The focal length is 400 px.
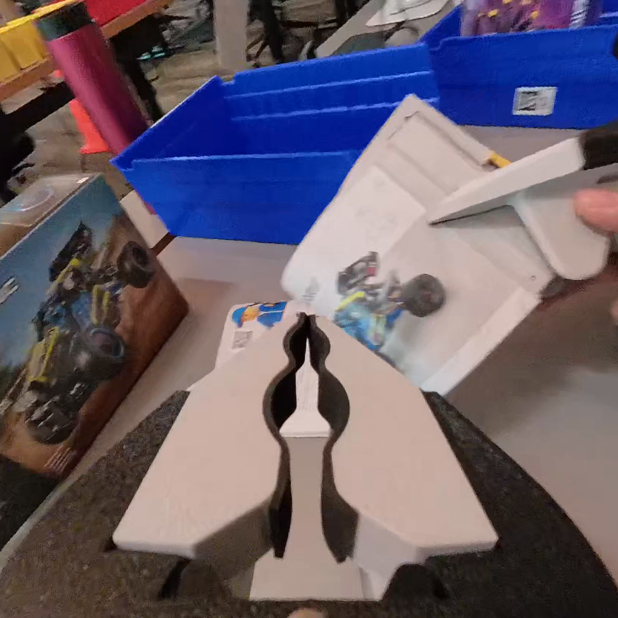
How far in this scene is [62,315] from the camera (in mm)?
290

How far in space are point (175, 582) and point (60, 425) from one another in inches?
11.49

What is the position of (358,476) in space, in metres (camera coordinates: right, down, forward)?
(0.009, 0.032, 0.072)

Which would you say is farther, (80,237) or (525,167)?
(80,237)

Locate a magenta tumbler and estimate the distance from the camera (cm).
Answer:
(90, 73), 47.3 cm

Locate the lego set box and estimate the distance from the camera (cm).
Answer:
(7, 347), 25.9 cm

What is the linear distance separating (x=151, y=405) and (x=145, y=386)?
0.024m

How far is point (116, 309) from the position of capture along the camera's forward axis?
12.93 inches

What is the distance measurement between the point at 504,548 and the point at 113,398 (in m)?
0.336

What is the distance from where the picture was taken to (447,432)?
8.3cm

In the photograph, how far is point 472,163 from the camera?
211 millimetres

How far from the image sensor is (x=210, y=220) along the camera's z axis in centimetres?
46.2

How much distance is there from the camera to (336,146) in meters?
0.554

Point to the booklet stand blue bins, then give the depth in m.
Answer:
(271, 161), 0.356 m

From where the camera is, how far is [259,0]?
2938mm

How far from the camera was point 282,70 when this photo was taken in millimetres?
522

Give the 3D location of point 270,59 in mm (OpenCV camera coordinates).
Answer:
(-317, -2004, 3606)

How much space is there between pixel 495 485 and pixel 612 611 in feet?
0.076

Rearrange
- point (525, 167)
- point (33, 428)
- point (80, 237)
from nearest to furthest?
point (525, 167), point (33, 428), point (80, 237)

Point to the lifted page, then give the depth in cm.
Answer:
(406, 244), 20.1 cm
